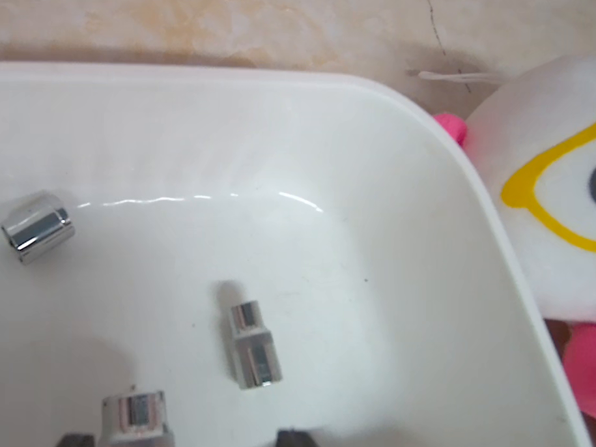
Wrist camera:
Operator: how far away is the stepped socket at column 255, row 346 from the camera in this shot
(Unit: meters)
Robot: Roughly 0.168 meters.
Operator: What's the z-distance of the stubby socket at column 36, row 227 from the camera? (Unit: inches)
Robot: Roughly 5.3 inches.
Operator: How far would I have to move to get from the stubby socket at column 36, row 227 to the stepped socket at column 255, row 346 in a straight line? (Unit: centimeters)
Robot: Roughly 9.0 centimeters.
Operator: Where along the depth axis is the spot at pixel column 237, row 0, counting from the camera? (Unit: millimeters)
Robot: Roughly 245 millimeters.
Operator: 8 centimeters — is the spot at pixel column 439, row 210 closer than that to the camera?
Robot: No.
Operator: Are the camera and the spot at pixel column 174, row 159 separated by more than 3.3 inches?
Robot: Yes.
